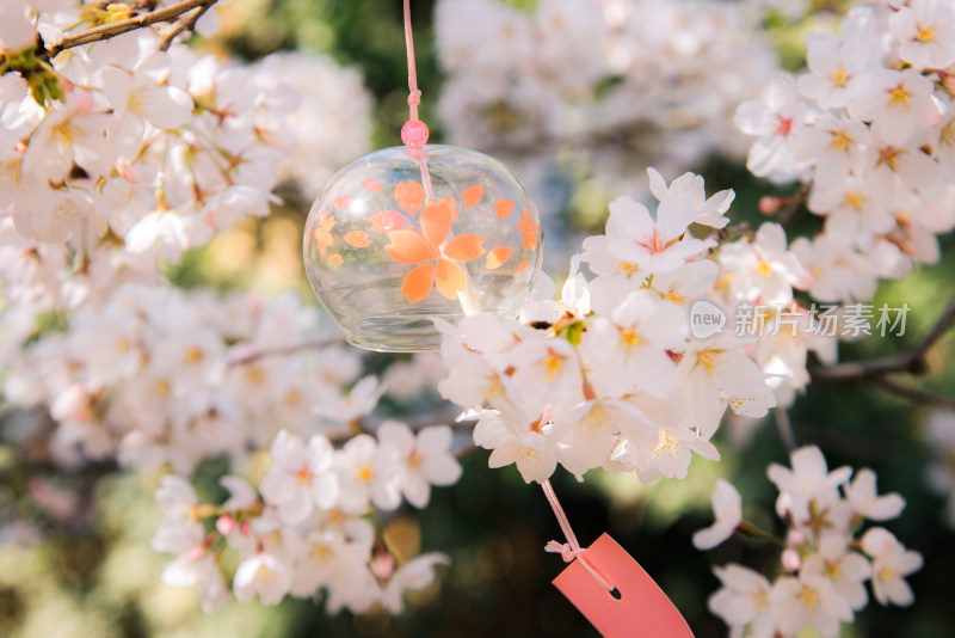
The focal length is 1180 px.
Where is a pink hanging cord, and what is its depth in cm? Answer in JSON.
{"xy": [571, 537], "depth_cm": 35.2}
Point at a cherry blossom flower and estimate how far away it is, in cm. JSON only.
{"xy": [300, 477], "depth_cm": 49.6}
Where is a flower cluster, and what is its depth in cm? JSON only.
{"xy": [610, 354], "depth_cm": 31.2}
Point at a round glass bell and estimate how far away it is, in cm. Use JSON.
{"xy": [420, 245], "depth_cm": 35.4}
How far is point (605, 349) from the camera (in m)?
0.312
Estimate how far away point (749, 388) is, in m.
0.336
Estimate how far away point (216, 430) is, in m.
0.673
